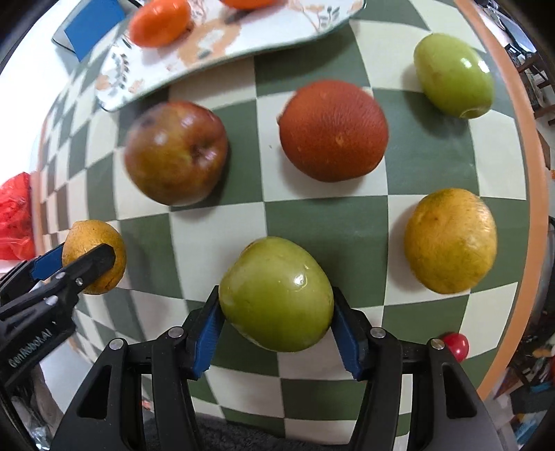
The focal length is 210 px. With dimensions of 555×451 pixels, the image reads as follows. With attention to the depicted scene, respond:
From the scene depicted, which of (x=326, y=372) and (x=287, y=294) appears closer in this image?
(x=287, y=294)

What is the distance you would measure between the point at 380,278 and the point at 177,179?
5.31 inches

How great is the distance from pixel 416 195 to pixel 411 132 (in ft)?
0.135

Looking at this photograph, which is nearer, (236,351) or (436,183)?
(436,183)

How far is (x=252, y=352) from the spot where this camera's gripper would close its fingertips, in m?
0.070

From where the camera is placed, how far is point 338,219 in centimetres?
12.6

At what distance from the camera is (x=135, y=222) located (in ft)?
0.547

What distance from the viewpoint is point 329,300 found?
94mm

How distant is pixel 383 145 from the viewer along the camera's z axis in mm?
83

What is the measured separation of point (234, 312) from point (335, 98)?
10.5 centimetres

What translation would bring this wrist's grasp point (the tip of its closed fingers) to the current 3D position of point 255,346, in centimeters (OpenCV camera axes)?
(-1.8, 5.3, 2.7)

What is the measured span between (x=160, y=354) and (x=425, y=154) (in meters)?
0.172

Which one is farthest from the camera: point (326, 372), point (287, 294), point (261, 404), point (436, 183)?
point (261, 404)

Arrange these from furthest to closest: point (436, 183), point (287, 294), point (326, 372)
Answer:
1. point (326, 372)
2. point (436, 183)
3. point (287, 294)

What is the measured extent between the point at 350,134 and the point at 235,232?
0.096m

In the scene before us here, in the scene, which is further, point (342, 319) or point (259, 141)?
point (259, 141)

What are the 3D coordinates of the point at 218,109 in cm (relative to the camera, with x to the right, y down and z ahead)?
(-4.2, -9.2, 13.2)

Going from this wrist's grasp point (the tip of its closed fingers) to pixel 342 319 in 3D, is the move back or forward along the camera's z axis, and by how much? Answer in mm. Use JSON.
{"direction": "back", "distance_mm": 41}

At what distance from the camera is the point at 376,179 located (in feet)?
0.382

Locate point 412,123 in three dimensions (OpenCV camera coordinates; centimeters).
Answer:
(8.8, -7.3, 10.4)

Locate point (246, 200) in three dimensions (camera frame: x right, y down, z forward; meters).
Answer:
(-0.019, -0.023, 0.138)

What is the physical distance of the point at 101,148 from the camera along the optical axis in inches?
6.68

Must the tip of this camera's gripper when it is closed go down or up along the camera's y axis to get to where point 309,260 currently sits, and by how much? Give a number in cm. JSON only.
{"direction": "up", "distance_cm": 2.5}

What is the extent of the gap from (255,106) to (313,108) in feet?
0.210

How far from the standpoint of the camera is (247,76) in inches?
4.85

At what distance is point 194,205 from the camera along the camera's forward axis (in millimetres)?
148

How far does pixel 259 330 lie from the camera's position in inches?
3.45
